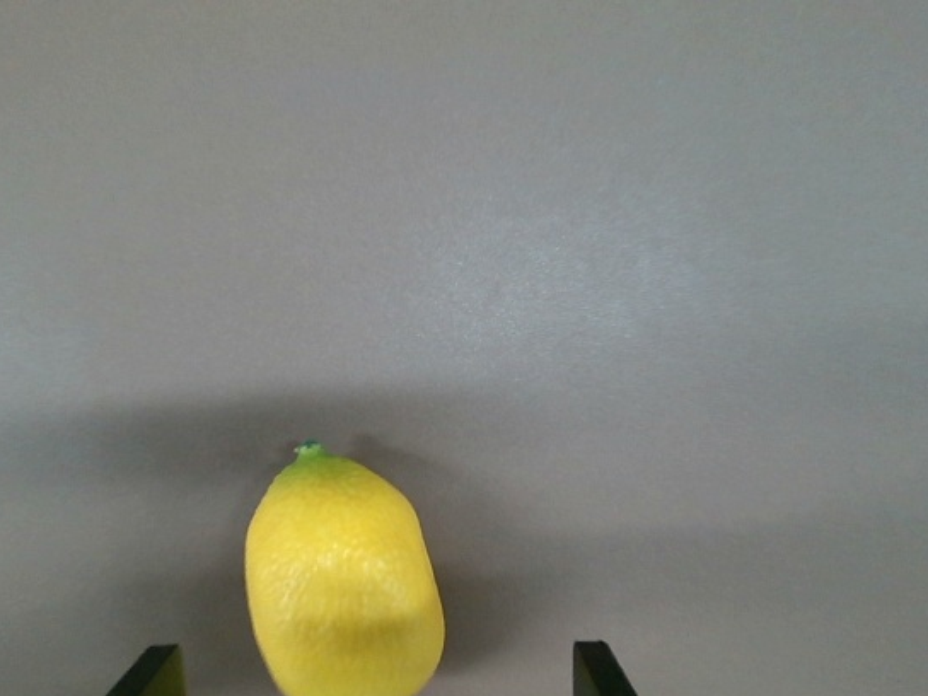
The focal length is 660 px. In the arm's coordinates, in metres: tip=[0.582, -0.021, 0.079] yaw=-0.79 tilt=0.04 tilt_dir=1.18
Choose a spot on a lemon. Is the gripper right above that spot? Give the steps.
Lemon: at (345, 585)
Spot straight below the gripper: (388, 607)
Error right in the image ≈ -0.011 m
Error up in the image ≈ 0.007 m
Image right, in the arm's axes = (cos(yaw), sin(yaw)) = (cos(-0.79), sin(-0.79)) = (0.704, -0.710)
Image up, in the arm's axes = (-sin(yaw), cos(yaw)) = (0.710, 0.704)
Move = error right × image right + error up × image up = -0.011 × (0.704, -0.710) + 0.007 × (0.710, 0.704) = (-0.003, 0.013) m
Goal = tip + move = (0.582, -0.021) + (-0.003, 0.013) = (0.579, -0.008) m
Distance to move = √((-0.003)² + 0.013²) = 0.013 m
Lined up (within 0.02 m)? 0.013 < 0.02, so yes
